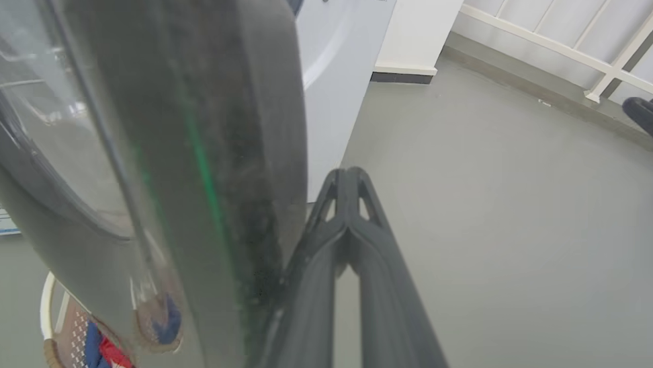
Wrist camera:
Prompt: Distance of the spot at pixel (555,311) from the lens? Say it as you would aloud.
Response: seventy-one centimetres

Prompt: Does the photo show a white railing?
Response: yes

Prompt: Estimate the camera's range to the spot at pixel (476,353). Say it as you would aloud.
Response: sixty-two centimetres

